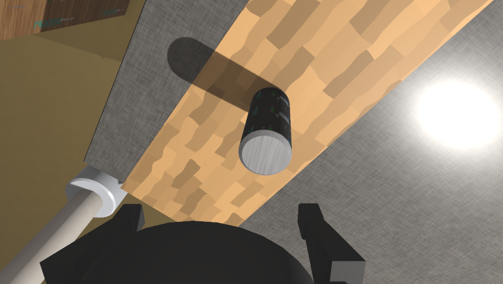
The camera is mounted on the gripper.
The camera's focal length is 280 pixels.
Does the extended centerline of the gripper come within 1.8 centimeters of the can at pixel [267, 133]? Answer yes or no.

No.

Distance from the jaw tips to the point at [139, 38] along the approach axis? Measure in cm.

Still 25.2 centimeters.

Does the point at [246, 144] lie left or right of the jaws?

Easy: right.

Give the distance from the end effector fingertips to the point at [490, 91]. Measure in cm.

About 38.6 centimeters from the point at [490, 91].

Quick one: lateral offset from the jaws to the point at [139, 38]? Measure in cm.

It's 12.8 centimeters left.

How far does the TCP still need to travel forward to reach the level of the can at pixel [267, 133]? Measure in cm.

Estimated 11.6 centimeters.

Figure out if the end effector must move up or down in its own image frame to point at the point at [139, 38].

Move the hand up.

